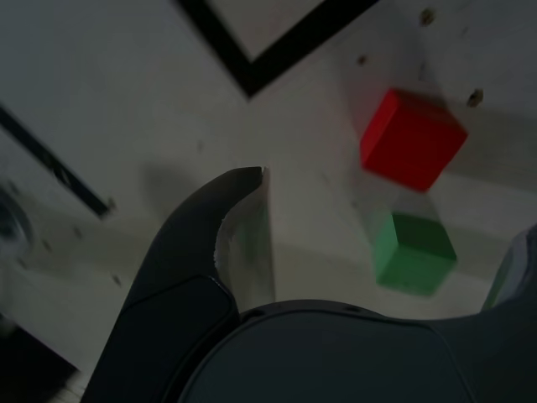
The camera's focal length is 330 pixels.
[request] After a horizontal flip of the picture, which one should I tell a viewer is the rightmost, the narrow black strip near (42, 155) or the small green matte cube near (414, 253)? Format: JSON
[reply] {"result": "the narrow black strip"}
[request] Suppose the left side of the image were blacked out. Would the narrow black strip be hidden? Format: JSON
[reply] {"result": "yes"}
[request] Moving straight at a fixed speed, which of the red cube near (411, 138) or the narrow black strip would take the camera fewer seconds to touch? Format: JSON
[reply] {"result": "the red cube"}
[request] To put the red cube near (411, 138) dead centre, is aiming the camera a bit more to the left the correct fix? Format: JSON
[reply] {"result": "no"}
